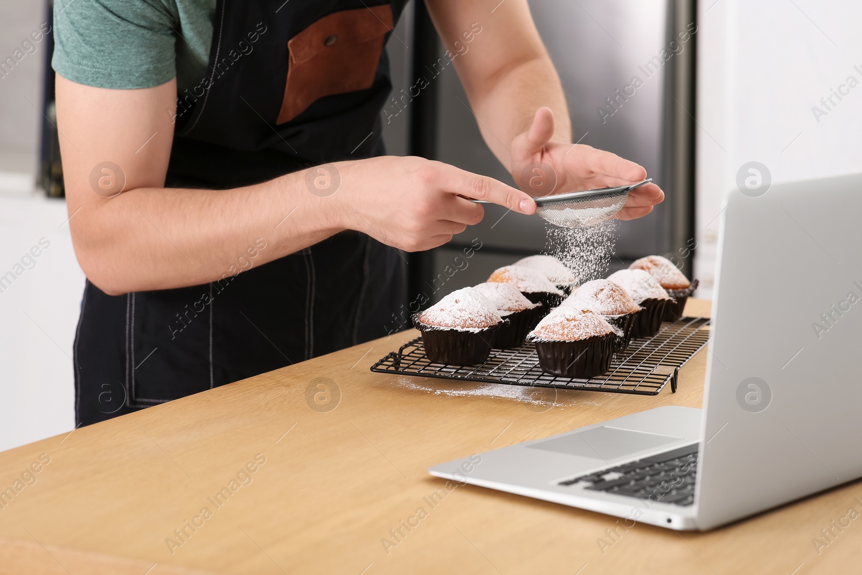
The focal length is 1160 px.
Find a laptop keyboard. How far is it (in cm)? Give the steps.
Location: (649, 478)
Edge pixels: (561, 484), (694, 474)
Size in the image = sqrt((694 - 561)**2 + (484 - 474)**2) = 133 px
Real size ~ 8.9 cm
Depth = focal length * real size / size in the image = 1160 * 8.9 / 133 = 77.6 cm
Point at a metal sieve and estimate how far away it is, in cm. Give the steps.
Location: (584, 206)
Edge pixels: (473, 201), (651, 180)
Size in the image = sqrt((651 - 473)**2 + (201 - 180)**2) = 179 px
Real size ~ 15.6 cm
Depth = focal length * real size / size in the image = 1160 * 15.6 / 179 = 101.1 cm
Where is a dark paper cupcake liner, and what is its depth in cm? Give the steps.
Location: (456, 343)
Edge pixels: (422, 340), (491, 346)
Size in the image = sqrt((491 - 422)**2 + (346 - 340)**2) = 69 px
Real size ~ 6.3 cm
Depth = focal length * real size / size in the image = 1160 * 6.3 / 69 = 105.9 cm
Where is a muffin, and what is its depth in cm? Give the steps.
Location: (574, 342)
Edge pixels: (528, 336), (613, 348)
Size in the image = sqrt((613 - 528)**2 + (348 - 336)**2) = 86 px
Real size ~ 7.6 cm
Depth = focal length * real size / size in the image = 1160 * 7.6 / 86 = 102.5 cm
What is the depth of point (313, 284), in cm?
127.6
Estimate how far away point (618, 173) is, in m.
1.10
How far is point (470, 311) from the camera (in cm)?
108.6
